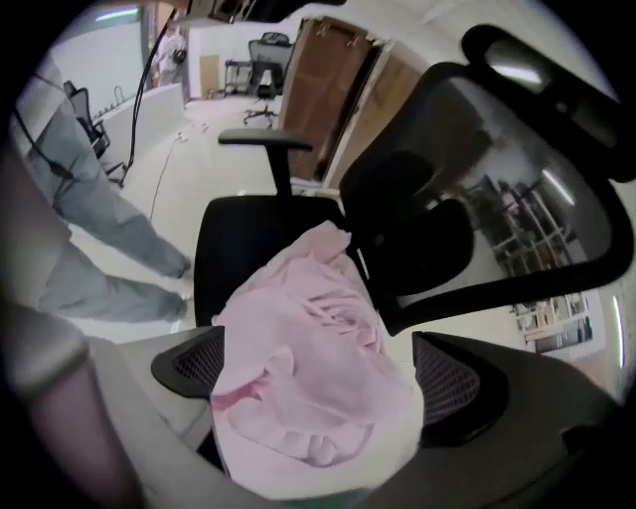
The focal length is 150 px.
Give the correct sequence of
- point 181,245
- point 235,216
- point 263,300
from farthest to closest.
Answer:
point 181,245, point 235,216, point 263,300

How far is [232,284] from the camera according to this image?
0.34m

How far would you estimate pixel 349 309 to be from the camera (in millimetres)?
301

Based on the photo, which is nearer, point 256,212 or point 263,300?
point 263,300

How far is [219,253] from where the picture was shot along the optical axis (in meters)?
0.36

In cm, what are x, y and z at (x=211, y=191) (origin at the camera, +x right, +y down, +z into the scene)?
(-93.9, -55.8, 105.8)

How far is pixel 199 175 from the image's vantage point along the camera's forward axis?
1041 millimetres

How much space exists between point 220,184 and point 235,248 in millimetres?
1122

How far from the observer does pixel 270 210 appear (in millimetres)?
451

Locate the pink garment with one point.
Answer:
(314, 327)

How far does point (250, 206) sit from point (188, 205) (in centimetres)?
110.0

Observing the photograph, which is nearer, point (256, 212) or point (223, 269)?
point (223, 269)

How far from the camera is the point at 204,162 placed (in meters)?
1.06

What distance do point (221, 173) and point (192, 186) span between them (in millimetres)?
288

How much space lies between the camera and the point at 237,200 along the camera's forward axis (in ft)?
1.43

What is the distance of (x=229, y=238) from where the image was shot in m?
0.38

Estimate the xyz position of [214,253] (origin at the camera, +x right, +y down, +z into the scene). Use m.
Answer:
(-0.291, -0.009, 0.359)

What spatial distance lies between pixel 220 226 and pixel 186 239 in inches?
38.78
